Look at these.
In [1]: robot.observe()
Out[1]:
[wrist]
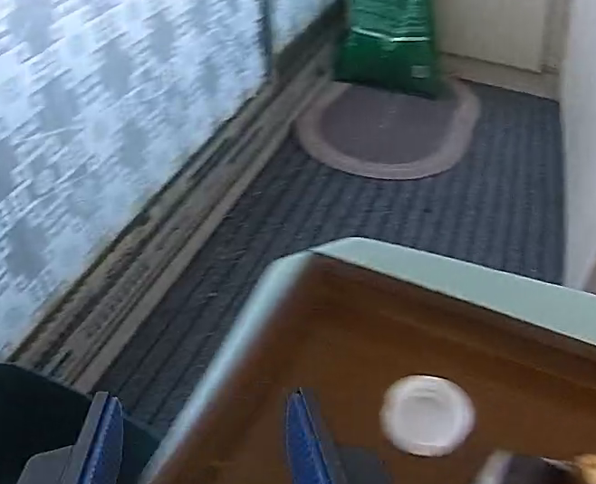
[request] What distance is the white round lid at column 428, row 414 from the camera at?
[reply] ~8.0 in.
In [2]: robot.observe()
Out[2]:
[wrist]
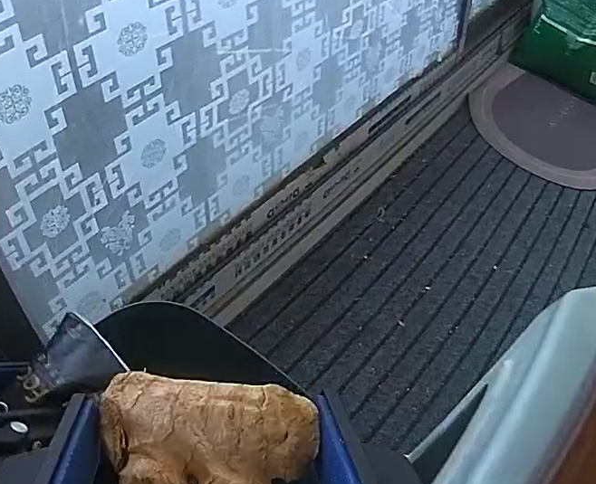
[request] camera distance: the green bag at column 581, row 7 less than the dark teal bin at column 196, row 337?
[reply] No.
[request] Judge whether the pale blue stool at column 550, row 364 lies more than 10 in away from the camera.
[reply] No.
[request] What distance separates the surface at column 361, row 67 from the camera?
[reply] ~28.8 in.
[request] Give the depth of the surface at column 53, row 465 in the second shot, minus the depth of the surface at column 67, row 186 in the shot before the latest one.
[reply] -21.0 in.
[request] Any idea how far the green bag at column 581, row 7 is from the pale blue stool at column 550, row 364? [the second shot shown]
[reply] ~46.9 in.
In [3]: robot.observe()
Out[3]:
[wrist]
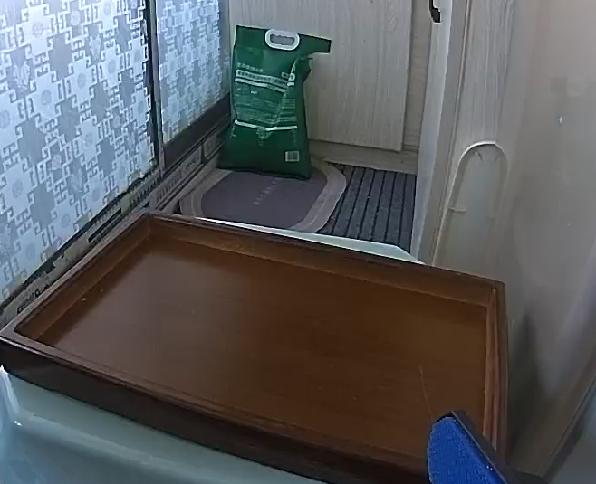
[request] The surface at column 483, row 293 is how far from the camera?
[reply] ~14.4 in.
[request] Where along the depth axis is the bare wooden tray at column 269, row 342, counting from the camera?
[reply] ~12.7 in.
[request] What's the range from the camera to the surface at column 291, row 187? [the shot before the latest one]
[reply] ~28.3 in.
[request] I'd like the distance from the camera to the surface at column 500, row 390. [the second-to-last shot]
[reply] ~9.5 in.
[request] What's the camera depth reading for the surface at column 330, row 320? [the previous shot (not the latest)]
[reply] ~29.0 in.
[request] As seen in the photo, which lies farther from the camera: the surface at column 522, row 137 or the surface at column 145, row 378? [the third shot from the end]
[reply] The surface at column 522, row 137.
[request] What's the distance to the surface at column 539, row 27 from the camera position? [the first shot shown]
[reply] ~48.6 in.
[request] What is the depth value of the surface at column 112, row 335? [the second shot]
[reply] ~15.2 in.
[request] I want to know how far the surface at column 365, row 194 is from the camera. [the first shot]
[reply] ~40.9 in.
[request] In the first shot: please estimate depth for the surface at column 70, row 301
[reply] ~26.1 in.
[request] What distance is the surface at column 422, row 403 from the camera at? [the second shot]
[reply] ~26.0 in.
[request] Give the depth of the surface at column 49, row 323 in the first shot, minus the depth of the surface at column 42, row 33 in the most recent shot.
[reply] -5.6 in.
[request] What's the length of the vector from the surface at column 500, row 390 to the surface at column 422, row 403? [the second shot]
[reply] ~17.4 in.
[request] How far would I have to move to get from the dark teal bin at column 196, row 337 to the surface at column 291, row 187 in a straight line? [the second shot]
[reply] ~13.9 in.
